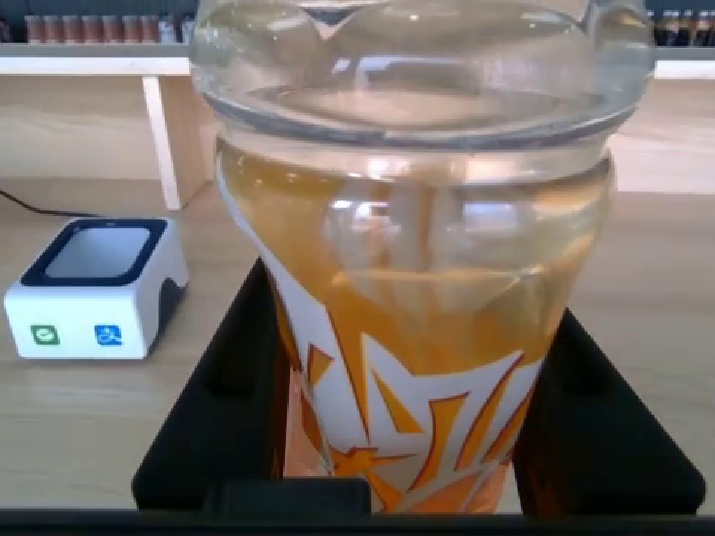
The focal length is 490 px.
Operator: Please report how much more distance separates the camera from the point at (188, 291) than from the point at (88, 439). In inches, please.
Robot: 4.5 inches
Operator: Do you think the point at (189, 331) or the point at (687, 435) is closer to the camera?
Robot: the point at (687, 435)
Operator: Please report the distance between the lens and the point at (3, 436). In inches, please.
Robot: 10.3 inches
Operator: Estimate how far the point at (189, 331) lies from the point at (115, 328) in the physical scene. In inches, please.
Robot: 2.3 inches
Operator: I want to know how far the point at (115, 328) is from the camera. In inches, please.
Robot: 11.3 inches
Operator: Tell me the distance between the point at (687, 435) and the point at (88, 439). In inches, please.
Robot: 13.1 inches
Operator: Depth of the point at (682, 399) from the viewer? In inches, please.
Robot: 11.6 inches
